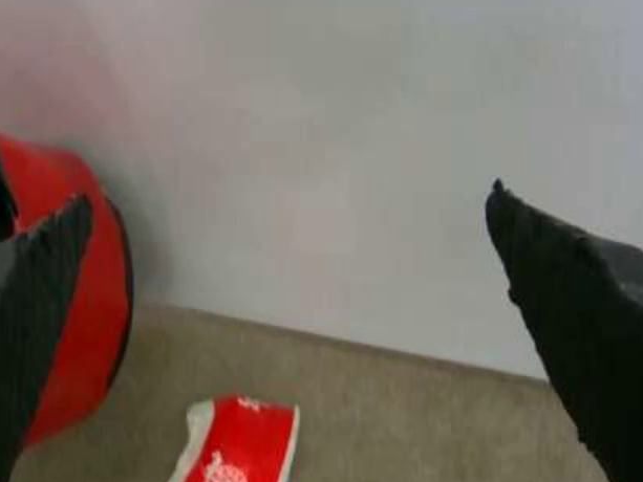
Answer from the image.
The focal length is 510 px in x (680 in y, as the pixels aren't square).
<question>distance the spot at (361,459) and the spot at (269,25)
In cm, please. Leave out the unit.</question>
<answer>30.3</answer>
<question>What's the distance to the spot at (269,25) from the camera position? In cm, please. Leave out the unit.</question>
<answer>34.1</answer>
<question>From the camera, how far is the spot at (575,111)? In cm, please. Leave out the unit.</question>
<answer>34.7</answer>
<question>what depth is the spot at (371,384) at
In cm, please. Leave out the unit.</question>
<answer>51.7</answer>
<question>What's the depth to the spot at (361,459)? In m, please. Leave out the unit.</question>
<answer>0.482</answer>
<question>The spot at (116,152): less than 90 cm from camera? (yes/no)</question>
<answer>Yes</answer>
